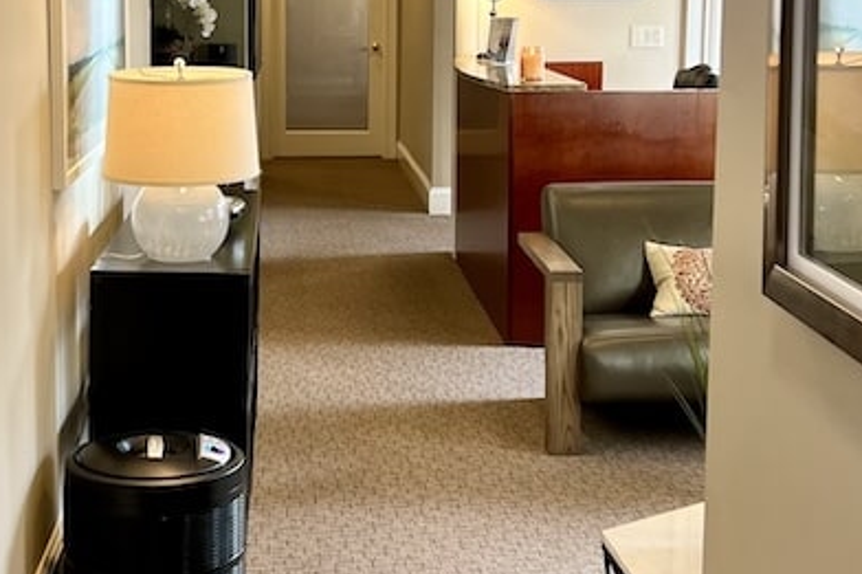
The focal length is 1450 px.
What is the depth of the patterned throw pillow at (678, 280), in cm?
458.2
